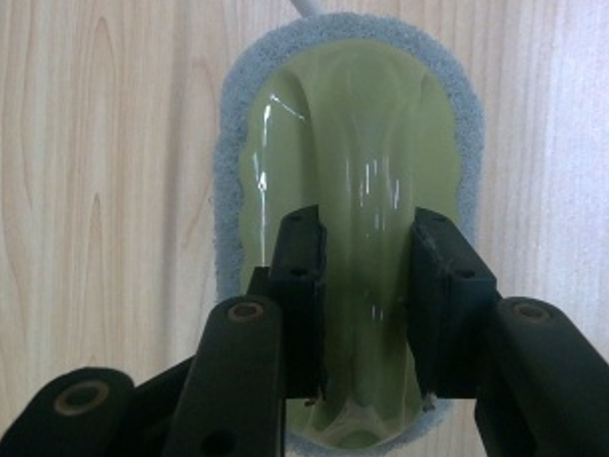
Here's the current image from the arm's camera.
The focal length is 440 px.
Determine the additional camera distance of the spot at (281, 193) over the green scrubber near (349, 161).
2.2cm

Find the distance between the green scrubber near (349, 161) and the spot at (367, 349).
4.1cm

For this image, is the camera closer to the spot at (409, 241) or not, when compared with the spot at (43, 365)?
yes

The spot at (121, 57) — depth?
24.2cm

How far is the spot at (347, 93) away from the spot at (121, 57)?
19.3cm

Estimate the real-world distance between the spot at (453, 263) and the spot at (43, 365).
27.2cm

